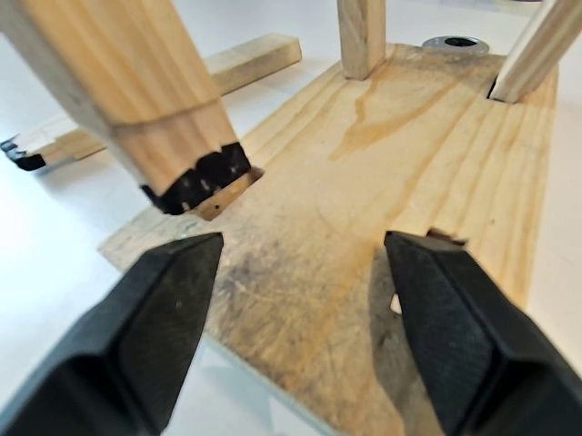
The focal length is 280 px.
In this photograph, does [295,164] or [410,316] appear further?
[295,164]

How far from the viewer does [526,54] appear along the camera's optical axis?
141 millimetres

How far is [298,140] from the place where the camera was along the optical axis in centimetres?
14.9

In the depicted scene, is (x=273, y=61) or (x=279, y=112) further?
(x=273, y=61)

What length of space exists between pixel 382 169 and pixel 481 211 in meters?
0.044

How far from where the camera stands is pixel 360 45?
0.571 feet

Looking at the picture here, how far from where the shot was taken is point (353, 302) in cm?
8.9

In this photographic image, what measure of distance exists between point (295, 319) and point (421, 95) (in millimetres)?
154

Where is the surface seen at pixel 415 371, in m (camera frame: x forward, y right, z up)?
(0.075, 0.033, -0.038)

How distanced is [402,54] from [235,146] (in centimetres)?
16.4

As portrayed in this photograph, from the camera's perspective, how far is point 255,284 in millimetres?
96

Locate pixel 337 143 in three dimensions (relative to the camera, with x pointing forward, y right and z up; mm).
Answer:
(145, 23, 46)

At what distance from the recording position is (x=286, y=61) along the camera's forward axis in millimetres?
252

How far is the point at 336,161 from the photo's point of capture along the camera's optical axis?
0.135 m

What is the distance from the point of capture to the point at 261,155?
0.473ft

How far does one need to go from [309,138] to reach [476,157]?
8.0cm

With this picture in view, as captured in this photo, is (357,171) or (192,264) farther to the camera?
(357,171)

